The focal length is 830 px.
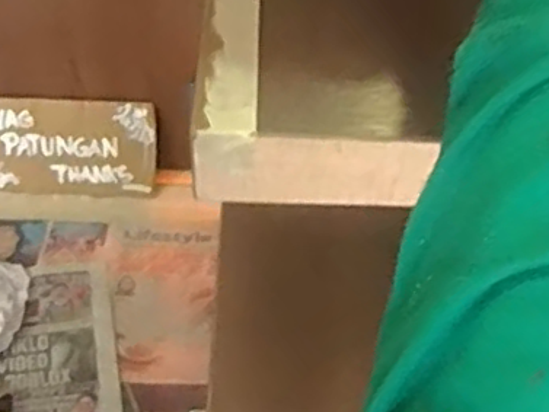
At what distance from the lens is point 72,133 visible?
3.426 ft

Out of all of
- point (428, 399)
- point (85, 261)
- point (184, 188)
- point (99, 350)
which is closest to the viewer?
point (428, 399)

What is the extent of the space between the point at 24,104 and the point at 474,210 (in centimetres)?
88.3

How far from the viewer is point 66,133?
1044mm

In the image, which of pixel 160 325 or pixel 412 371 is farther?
pixel 160 325

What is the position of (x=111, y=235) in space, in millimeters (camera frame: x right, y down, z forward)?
(-198, 36, 1010)

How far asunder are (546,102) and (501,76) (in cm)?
1.7

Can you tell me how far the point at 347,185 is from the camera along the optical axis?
1.148 ft

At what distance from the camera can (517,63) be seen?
241 mm

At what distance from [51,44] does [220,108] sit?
2.357 ft

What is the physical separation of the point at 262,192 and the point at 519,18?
0.457ft

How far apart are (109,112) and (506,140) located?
84.7 cm

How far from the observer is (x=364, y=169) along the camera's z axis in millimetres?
344

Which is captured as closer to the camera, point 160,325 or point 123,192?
point 160,325

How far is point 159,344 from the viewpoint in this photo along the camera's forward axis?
2.943ft

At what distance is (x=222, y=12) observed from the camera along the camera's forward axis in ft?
1.311

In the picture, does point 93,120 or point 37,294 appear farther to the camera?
point 93,120

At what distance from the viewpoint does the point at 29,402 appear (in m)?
0.834

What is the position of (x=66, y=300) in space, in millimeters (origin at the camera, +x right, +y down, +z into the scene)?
(-234, 107, 933)

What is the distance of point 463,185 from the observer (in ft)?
0.805

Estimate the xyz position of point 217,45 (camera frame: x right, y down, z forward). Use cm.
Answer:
(-2.5, -7.1, 37.5)

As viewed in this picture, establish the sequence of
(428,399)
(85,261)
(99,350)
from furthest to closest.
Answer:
1. (85,261)
2. (99,350)
3. (428,399)

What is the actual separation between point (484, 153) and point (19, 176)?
900mm
